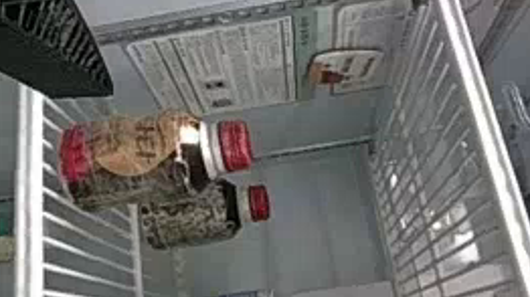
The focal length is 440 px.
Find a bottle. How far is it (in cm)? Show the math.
Pixel: (203, 219)
Edges: (144, 235), (267, 195)
Span in pixels = sqrt((267 - 144)^2 + (235 - 195)^2) = 129 px
True span ≈ 12.9 cm
Depth = focal length * true span / span in pixels = 440 * 12.9 / 129 = 44.0 cm
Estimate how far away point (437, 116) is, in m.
0.341
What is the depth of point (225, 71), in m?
0.413
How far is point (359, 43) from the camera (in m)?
0.396
